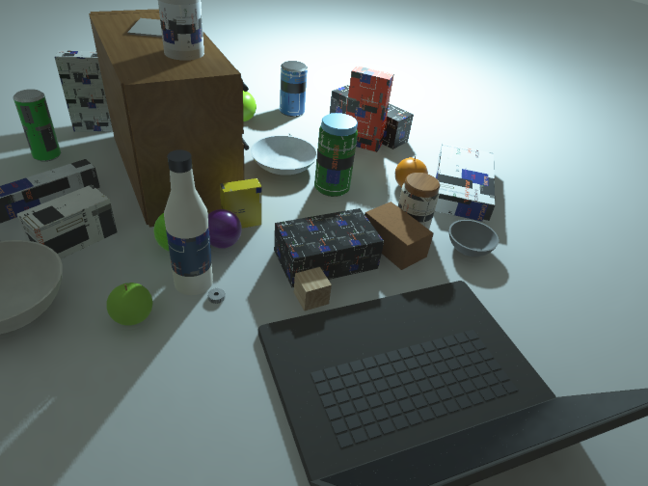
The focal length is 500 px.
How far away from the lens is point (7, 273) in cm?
75.5

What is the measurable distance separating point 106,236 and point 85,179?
152 millimetres

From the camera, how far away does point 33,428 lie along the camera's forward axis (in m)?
0.596

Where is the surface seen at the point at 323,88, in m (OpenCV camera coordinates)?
(0.000, -0.443, 1.426)

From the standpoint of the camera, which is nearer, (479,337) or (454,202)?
(479,337)

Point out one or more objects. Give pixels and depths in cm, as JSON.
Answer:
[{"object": "jar", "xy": [336, 154], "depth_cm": 94.7}, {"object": "box", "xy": [400, 234], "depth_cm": 84.7}, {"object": "laptop", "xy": [428, 393], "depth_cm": 66.3}]

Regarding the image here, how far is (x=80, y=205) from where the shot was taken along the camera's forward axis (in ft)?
2.646

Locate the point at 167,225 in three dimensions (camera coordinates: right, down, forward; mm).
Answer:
(-219, -25, 701)

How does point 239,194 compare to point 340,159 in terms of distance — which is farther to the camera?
point 340,159

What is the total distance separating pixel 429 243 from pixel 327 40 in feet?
3.738

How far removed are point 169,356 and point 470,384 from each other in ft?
1.361

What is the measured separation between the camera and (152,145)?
800mm

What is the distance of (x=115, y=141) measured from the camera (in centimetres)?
110.6

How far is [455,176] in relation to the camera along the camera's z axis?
3.387 feet

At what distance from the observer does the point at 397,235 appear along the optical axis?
84.5 centimetres

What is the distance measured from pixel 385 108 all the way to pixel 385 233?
37.1 cm

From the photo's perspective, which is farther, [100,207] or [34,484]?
[100,207]

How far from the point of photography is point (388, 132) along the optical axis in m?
1.176
